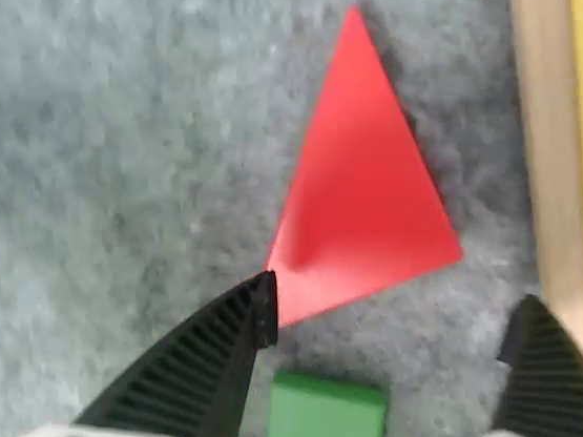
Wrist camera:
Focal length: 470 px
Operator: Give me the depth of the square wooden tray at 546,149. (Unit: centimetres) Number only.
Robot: 11.2
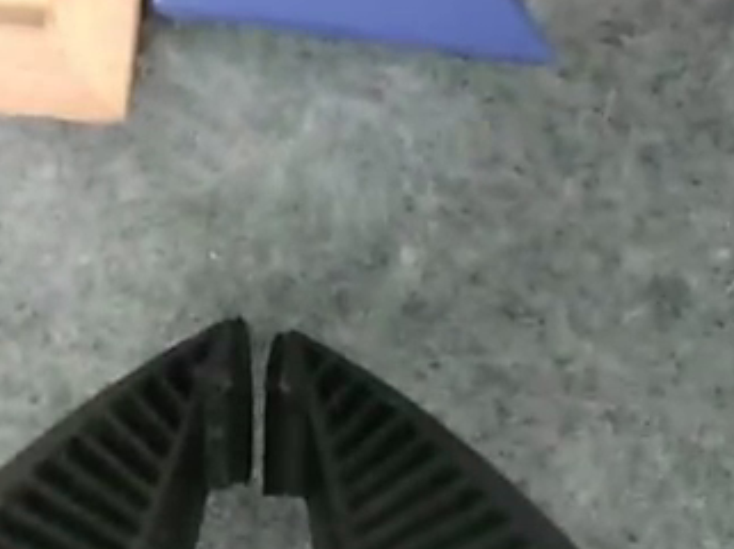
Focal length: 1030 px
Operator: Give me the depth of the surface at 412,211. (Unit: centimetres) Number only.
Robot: 13.2
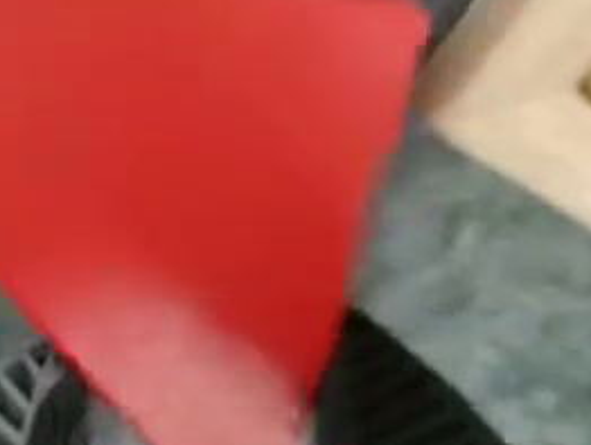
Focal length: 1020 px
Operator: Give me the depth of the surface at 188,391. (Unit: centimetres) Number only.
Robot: 11.1
